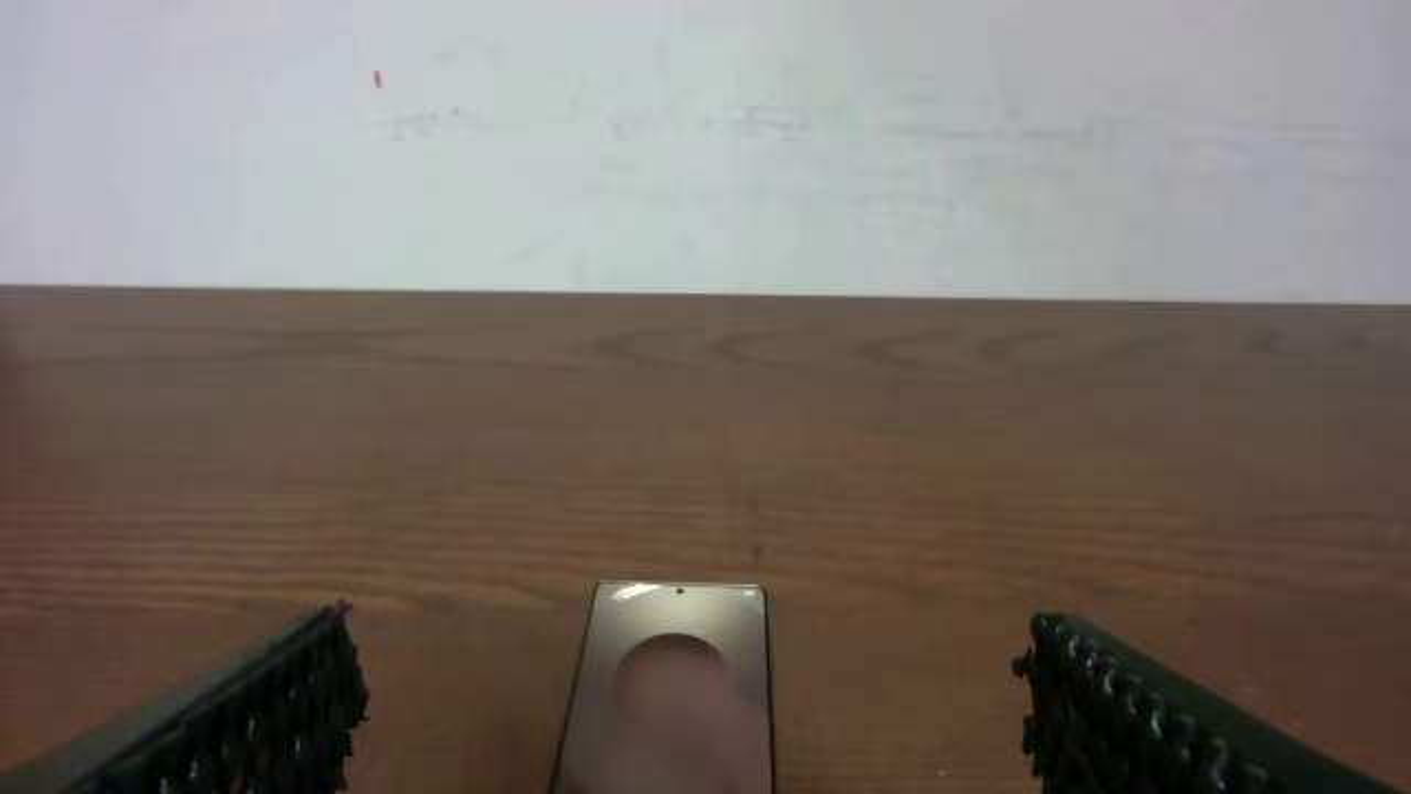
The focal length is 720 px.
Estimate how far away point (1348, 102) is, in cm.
58.6
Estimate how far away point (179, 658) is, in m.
0.28
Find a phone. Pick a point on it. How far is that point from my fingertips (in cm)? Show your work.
Where the fingertips would meet: pixel (703, 651), depth ≈ 9.5 cm
Phone: pixel (669, 724), depth ≈ 26.9 cm
Ahead = object depth − fingertip depth = 26.9 − 9.5 = 17.4 cm
Right of the fingertips ≈ -1.5 cm
Down from the fingertips ≈ 8.9 cm
Total distance = √(ahead² + right² + down²) = √(17.4² + (-1.5)² + 8.9²) = 19.6 cm
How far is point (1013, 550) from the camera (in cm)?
35.8
